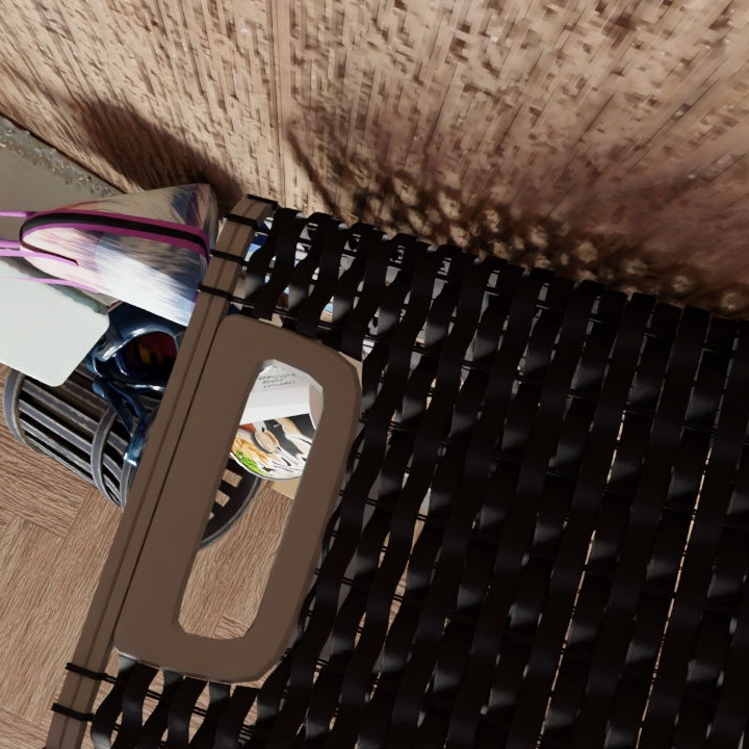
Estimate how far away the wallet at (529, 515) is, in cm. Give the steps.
Opposite edges: (476, 518), (596, 513)
Actual size ≈ 10.8 cm
Size in pixels = √((596 − 476)² + (518 − 513)²) = 120 px
Focal length ≈ 950 px
Depth = focal length × actual size ÷ size in pixels = 950 × 10.8 ÷ 120 = 85.5 cm
